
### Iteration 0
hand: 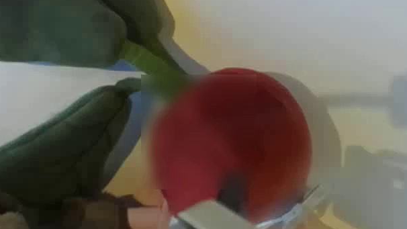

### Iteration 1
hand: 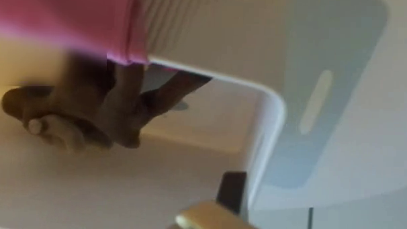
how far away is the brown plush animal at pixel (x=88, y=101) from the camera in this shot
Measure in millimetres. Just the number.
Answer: 510
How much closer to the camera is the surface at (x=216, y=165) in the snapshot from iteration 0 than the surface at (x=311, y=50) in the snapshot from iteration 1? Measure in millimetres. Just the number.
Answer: 290
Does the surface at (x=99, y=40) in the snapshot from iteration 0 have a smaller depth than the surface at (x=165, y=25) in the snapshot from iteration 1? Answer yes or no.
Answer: yes
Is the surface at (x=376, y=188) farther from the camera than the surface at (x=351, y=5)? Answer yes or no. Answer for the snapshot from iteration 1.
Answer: yes
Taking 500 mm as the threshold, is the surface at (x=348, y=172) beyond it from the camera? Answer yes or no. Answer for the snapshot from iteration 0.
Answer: no
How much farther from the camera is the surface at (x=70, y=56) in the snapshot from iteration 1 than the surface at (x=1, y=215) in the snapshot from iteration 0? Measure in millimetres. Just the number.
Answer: 251
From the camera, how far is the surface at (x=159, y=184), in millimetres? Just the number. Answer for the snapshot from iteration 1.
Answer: 588
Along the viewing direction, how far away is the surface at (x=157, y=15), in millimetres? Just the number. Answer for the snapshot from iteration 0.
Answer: 268
